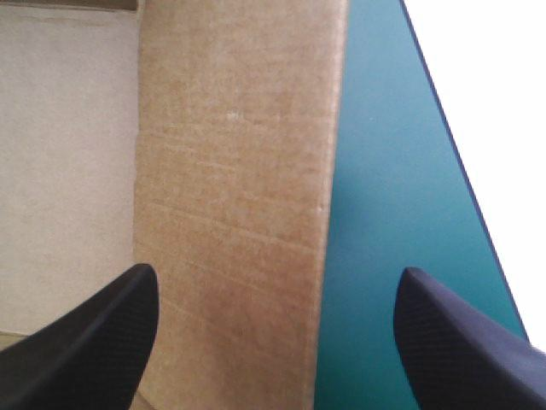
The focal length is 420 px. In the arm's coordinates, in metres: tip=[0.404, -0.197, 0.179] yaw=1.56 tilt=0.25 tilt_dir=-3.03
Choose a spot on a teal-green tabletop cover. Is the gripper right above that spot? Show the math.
Teal-green tabletop cover: pixel (404, 211)
Where the gripper would land: (280, 222)
Offset right in the picture ~ 0.067 m
Offset up in the picture ~ 0.008 m
Picture right, in the arm's axes = (cos(yaw), sin(yaw)) = (cos(1.56), sin(1.56)) = (0.011, 1.000)
Picture up, in the arm's axes = (-sin(yaw), cos(yaw)) = (-1.000, 0.011)
Move = offset right * picture right + offset up * picture up = 0.067 * (0.011, 1.000) + 0.008 * (-1.000, 0.011) = (-0.007, 0.067) m
New position = tip + move = (0.404, -0.197) + (-0.007, 0.067) = (0.397, -0.130) m
Length of the move = sqrt((-0.007)**2 + 0.067**2) = 0.067 m
Lined up (within 0.02 m)? 0.067 >= 0.02, so no
